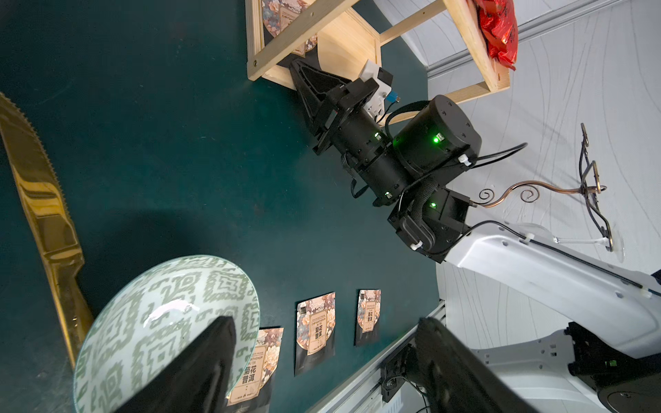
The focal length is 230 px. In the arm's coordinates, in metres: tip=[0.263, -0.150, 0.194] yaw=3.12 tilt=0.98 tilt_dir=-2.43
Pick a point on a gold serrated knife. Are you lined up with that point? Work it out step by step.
Gold serrated knife: at (51, 237)
Spot straight below the gripper: (190, 277)
Offset right in the image ≈ -0.084 m
Offset up in the image ≈ 0.034 m
Image right, in the arm's axes = (cos(yaw), sin(yaw)) = (cos(3.12), sin(3.12)) = (-1.000, 0.022)
Image up, in the arm's axes = (-sin(yaw), cos(yaw)) = (-0.022, -1.000)
Move = offset right * image right + offset up * image up = -0.084 * (-1.000, 0.022) + 0.034 * (-0.022, -1.000) = (0.083, -0.036) m
Goal = tip + move = (0.263, -0.150) + (0.083, -0.036) = (0.346, -0.186) m
Distance to move = sqrt(0.083^2 + (-0.036)^2) = 0.090 m
Lined up (within 0.02 m)? 0.090 >= 0.02, so no
